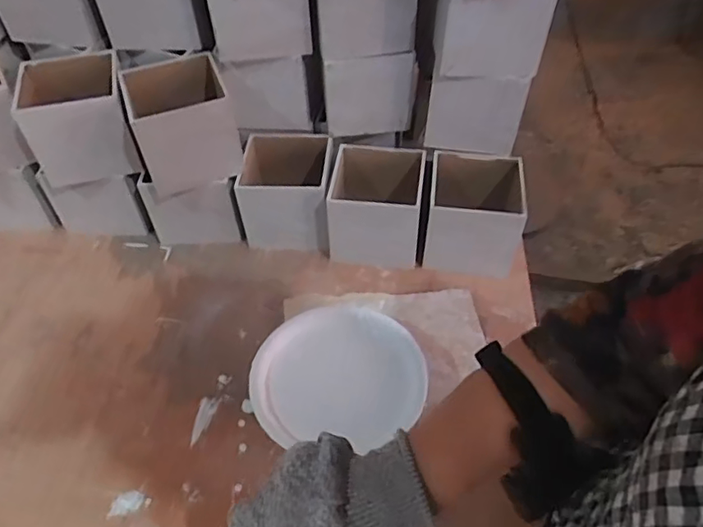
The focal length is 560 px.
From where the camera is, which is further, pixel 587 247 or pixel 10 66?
pixel 587 247

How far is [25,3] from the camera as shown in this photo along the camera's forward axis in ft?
2.156

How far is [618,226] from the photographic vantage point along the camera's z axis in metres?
1.662

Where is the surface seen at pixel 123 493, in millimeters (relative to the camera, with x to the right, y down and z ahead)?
(-222, 224, 546)

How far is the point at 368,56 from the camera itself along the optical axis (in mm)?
659

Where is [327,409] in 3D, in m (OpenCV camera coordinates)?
(-0.024, 0.143, 0.551)

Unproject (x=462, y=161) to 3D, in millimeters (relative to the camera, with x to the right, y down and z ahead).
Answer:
(142, -130, 713)

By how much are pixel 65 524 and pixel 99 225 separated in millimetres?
389

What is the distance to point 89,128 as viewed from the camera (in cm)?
63.6

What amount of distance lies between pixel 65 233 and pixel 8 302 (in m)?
0.116

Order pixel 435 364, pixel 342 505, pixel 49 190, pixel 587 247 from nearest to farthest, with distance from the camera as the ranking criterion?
pixel 342 505, pixel 435 364, pixel 49 190, pixel 587 247

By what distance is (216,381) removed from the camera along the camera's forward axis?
0.628 metres

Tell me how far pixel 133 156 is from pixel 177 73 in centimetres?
11.3

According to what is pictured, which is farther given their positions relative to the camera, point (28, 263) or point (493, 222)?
point (28, 263)

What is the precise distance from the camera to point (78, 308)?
69.9 cm

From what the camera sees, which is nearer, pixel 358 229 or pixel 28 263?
pixel 358 229

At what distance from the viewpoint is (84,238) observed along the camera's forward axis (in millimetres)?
771

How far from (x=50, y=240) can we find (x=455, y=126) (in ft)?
1.858

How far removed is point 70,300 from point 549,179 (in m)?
1.598

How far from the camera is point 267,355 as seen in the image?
1.874ft

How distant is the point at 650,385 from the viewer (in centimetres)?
34.9

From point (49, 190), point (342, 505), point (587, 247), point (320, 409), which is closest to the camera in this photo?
point (342, 505)

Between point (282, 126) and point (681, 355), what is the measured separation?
0.568 metres
